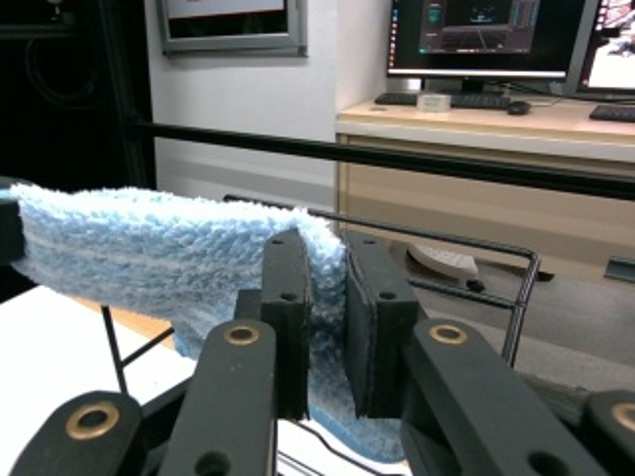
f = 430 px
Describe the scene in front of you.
Your dark gripper is pinching a fluffy light blue cloth near a black metal rack. Behind it is a wooden-topped desk with monitors, keyboards and a mouse. A pale wall with a framed screen or board stands to the left of the desk.

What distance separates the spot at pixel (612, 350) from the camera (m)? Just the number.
1.49

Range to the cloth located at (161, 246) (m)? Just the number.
0.12

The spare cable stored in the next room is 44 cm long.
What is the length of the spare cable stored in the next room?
The spare cable is 44 cm long.

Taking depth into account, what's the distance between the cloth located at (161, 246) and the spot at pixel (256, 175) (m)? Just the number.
1.60

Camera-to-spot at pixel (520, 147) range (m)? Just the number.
1.18

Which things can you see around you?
I can see a fluffy cloth, my gripper's jaws, a black metal rack, a desk, two monitors, keyboards and a mouse.

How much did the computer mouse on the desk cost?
Can't tell from the photo.

